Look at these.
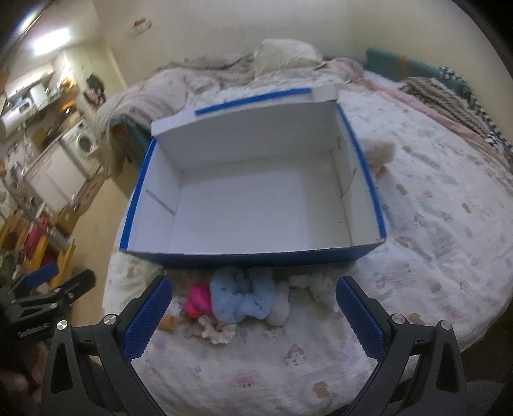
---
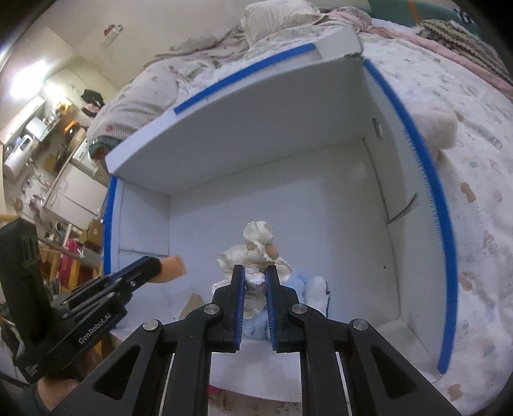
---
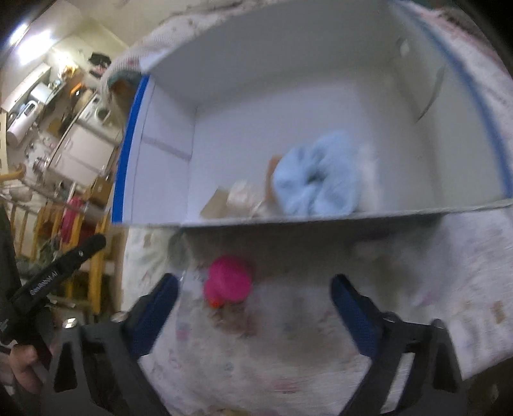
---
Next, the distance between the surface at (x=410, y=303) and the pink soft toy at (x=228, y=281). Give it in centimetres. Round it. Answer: Estimated: 17 centimetres.
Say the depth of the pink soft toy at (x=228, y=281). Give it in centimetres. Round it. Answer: It's about 17 centimetres away.
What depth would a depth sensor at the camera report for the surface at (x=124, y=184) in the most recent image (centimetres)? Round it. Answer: The camera is 19 centimetres from the surface at (x=124, y=184) in the most recent image.
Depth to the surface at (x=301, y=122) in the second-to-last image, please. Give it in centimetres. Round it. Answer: About 18 centimetres.
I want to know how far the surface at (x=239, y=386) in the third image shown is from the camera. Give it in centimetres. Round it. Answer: 16 centimetres, roughly.
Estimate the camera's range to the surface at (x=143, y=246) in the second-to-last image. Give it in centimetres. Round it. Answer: That's 26 centimetres.
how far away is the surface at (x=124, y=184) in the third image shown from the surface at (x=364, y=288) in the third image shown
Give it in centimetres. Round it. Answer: I get 27 centimetres.
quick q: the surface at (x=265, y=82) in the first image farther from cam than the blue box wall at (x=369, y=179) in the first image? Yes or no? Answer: Yes
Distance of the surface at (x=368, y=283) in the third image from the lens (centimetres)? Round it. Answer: About 15 centimetres.
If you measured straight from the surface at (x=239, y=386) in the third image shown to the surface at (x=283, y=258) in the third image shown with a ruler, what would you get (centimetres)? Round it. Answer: They're about 15 centimetres apart.
